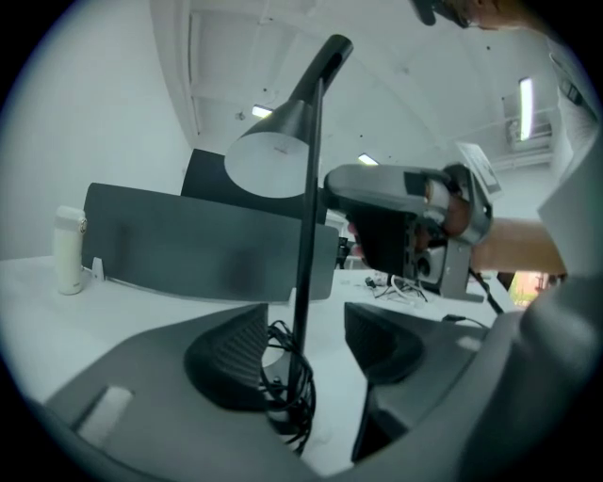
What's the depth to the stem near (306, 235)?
~4.3 inches
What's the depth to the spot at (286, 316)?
~13.1 inches
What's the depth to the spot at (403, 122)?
~79.9 inches
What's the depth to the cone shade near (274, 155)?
~6.7 inches
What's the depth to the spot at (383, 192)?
~3.7 inches
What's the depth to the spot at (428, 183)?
~3.3 inches
